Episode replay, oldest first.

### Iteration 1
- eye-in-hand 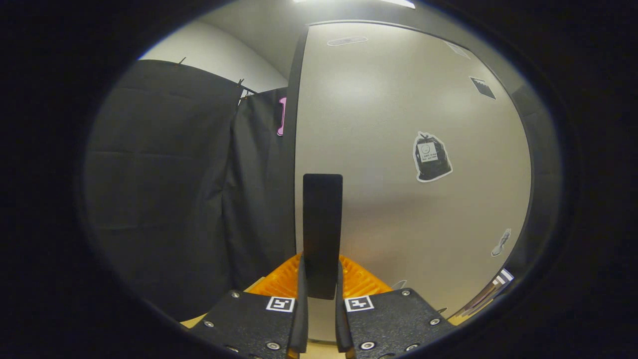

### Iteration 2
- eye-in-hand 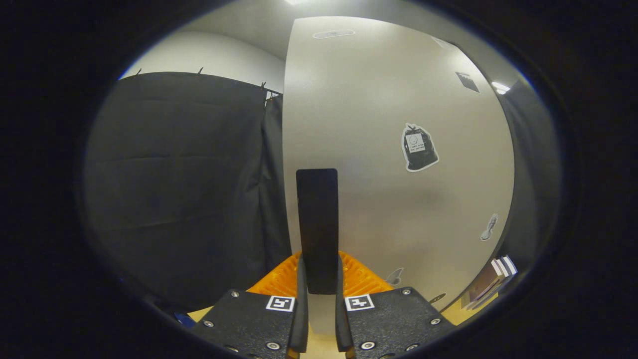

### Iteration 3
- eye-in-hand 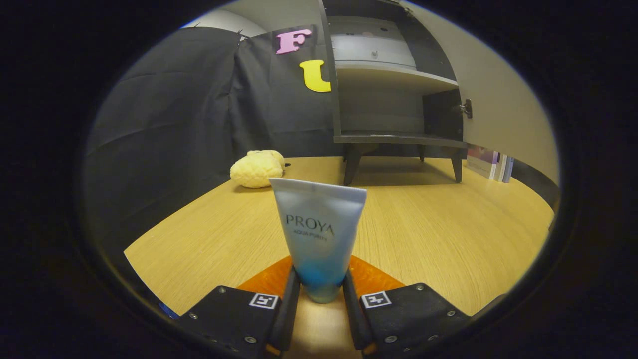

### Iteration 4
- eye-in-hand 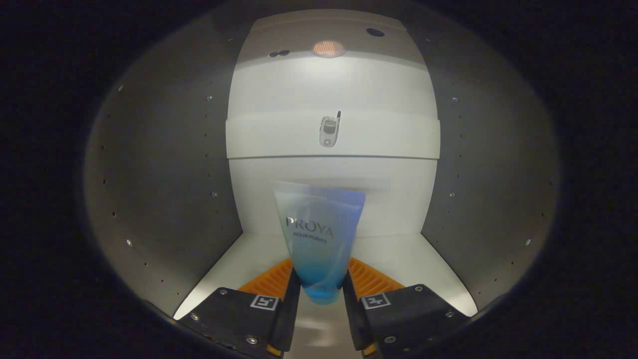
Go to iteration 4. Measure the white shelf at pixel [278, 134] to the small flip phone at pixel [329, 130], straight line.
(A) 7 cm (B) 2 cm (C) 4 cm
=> (A)
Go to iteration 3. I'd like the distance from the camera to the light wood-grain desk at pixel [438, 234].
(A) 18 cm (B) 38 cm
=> (A)

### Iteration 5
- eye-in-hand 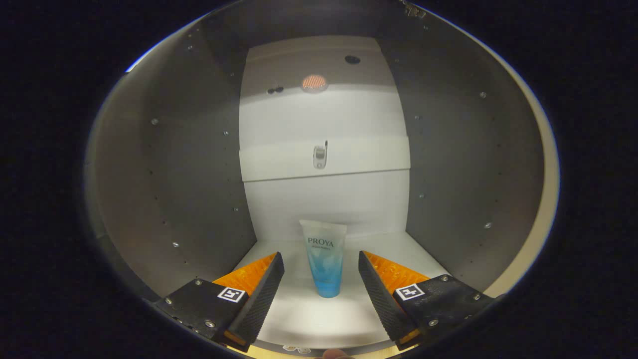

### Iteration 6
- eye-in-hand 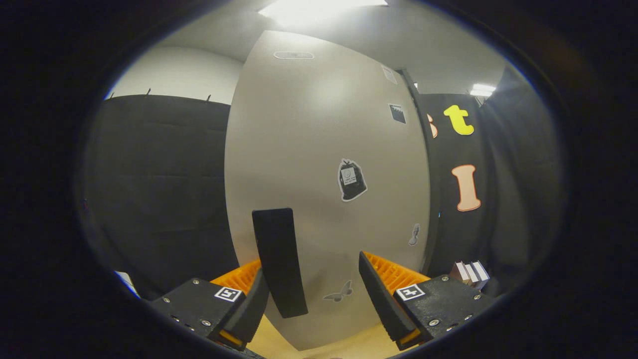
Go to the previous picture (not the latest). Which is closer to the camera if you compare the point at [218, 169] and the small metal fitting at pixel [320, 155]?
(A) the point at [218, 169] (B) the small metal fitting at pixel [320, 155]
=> (A)
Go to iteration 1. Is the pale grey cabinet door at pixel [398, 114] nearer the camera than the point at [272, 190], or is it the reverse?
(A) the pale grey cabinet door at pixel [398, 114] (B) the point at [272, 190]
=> (A)
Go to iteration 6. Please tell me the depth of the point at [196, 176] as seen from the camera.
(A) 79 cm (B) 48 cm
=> (A)
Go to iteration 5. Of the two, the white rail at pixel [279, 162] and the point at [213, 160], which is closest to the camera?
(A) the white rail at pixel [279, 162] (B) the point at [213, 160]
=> (B)
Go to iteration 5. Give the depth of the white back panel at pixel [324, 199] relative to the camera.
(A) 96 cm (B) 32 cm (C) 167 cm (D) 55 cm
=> (B)
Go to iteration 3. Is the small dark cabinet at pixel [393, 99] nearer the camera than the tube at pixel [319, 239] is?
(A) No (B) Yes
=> (A)
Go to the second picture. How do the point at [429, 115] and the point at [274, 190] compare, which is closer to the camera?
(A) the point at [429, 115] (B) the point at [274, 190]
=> (A)
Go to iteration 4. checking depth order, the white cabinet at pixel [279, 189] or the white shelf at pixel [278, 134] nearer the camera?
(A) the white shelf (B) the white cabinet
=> (B)
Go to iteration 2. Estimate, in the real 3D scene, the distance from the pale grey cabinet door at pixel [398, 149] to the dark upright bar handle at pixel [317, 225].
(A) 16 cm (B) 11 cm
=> (B)
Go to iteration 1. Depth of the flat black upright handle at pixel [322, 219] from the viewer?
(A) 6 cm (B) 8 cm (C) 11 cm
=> (C)
